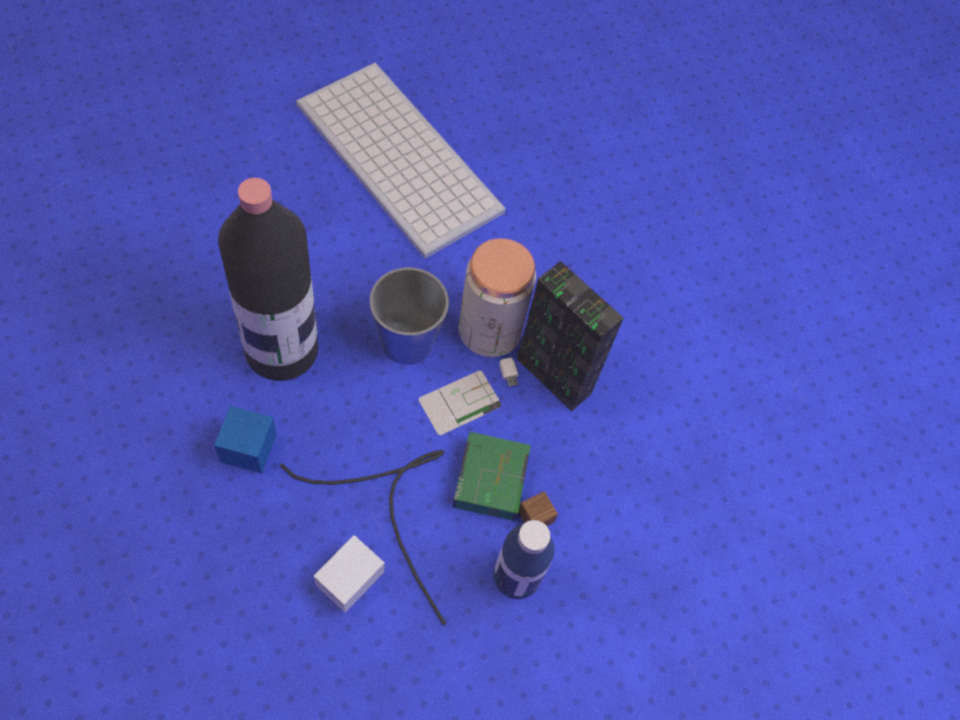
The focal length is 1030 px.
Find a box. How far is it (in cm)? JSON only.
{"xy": [567, 335], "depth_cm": 111.9}
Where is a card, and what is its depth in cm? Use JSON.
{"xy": [460, 402], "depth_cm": 122.2}
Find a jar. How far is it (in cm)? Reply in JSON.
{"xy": [496, 297], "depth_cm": 113.3}
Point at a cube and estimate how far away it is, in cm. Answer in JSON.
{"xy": [538, 509], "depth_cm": 113.6}
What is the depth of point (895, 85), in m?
1.53
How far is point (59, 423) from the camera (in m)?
1.17
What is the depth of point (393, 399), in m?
1.22
